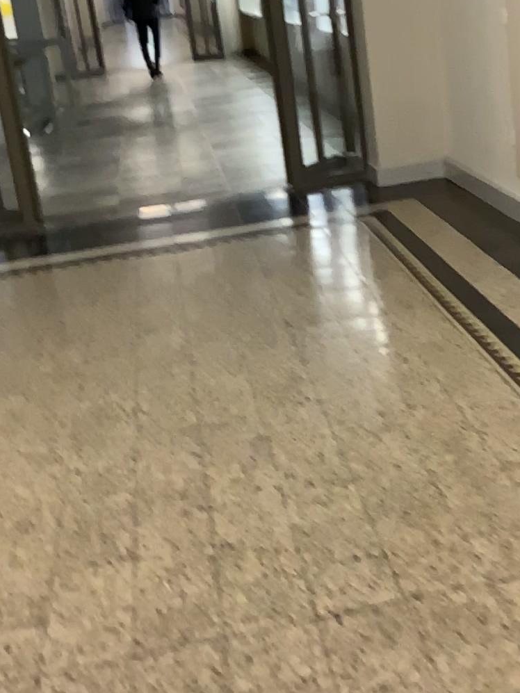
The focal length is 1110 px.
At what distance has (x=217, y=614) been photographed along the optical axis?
2.56 meters

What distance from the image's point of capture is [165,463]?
336 cm

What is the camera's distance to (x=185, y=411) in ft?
12.2

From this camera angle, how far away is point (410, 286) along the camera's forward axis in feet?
15.6

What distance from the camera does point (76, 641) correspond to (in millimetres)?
2540

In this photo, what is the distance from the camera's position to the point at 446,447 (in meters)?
3.18

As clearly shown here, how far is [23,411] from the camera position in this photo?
3952 millimetres

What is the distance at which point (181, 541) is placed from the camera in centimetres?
289

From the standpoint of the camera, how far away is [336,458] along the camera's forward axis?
10.5 feet
